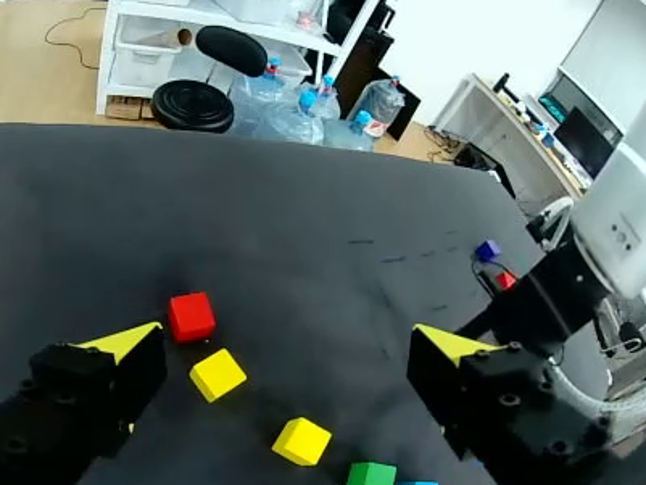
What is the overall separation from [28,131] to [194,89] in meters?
0.956

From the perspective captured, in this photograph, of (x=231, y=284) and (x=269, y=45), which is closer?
(x=231, y=284)

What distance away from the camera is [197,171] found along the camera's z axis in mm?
373

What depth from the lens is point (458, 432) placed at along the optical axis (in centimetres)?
7.2

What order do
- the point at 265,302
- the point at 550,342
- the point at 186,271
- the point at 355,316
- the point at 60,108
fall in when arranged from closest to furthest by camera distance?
the point at 550,342
the point at 186,271
the point at 265,302
the point at 355,316
the point at 60,108

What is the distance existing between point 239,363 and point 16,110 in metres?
1.690

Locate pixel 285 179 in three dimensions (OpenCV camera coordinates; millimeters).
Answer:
(-48, -82, 438)

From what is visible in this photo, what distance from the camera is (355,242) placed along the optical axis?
0.431 metres

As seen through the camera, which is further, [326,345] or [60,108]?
[60,108]

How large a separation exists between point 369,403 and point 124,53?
152.2 centimetres

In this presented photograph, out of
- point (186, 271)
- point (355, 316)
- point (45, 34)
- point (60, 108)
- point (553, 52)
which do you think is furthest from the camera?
point (553, 52)

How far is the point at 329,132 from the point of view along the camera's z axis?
1.388 m

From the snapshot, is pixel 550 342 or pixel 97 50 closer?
pixel 550 342

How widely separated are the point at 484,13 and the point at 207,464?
9.398 ft

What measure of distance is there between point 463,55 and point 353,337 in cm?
267.9

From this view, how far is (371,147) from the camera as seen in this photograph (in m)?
1.488

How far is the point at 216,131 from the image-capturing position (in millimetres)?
1076

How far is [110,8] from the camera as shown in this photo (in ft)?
2.889

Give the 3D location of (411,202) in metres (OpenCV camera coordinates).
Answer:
(0.151, -0.066, 0.559)

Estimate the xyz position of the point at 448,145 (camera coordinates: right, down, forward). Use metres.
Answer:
(1.175, -0.856, 2.887)

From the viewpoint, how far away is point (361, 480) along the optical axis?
0.761ft

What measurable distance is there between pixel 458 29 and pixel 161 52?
2.080 metres

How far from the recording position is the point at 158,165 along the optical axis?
1.145ft
